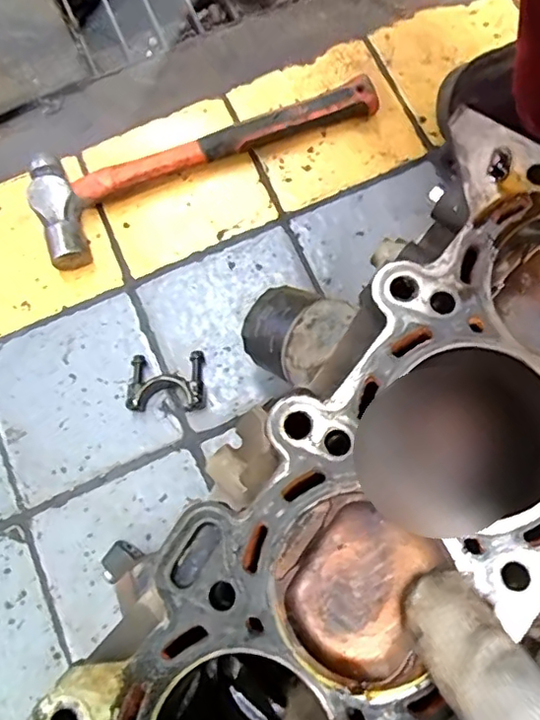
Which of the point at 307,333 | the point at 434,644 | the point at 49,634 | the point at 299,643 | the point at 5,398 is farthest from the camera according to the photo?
the point at 5,398

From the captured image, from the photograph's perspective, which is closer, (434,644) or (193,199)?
(434,644)

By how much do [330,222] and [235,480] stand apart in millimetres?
274

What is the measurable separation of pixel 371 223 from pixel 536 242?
28.8 centimetres

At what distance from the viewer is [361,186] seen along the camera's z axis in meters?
0.534

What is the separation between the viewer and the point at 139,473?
0.479 metres

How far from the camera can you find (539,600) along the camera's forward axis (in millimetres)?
209

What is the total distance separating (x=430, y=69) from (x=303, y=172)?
0.547ft

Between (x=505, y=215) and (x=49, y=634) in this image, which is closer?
(x=505, y=215)

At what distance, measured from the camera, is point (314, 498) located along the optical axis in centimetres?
23.0

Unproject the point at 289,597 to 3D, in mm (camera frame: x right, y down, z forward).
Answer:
(7, 90, 215)

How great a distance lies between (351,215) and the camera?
0.526 meters

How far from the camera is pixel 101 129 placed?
1.900 ft

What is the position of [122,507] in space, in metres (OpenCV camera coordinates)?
(-0.122, 0.122, 0.473)

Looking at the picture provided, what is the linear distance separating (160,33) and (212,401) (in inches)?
17.82

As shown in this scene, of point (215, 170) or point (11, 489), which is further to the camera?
point (215, 170)

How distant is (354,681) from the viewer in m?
0.204

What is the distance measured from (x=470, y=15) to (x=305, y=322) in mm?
416

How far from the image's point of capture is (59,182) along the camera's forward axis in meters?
0.515

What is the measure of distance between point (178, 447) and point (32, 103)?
0.404m

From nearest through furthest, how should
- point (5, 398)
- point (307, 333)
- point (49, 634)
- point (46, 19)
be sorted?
point (307, 333) → point (49, 634) → point (5, 398) → point (46, 19)

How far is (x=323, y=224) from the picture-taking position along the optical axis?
52.5 cm

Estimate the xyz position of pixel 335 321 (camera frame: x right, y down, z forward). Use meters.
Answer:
(0.043, -0.025, 0.372)
